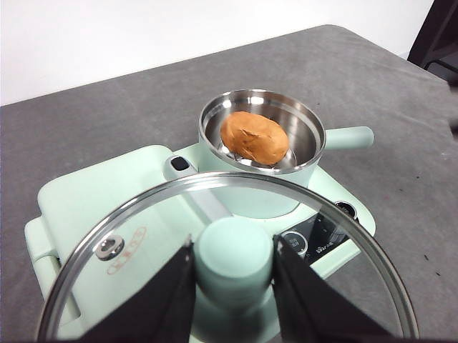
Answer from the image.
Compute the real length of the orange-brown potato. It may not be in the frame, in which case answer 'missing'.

Roughly 9.0 centimetres.

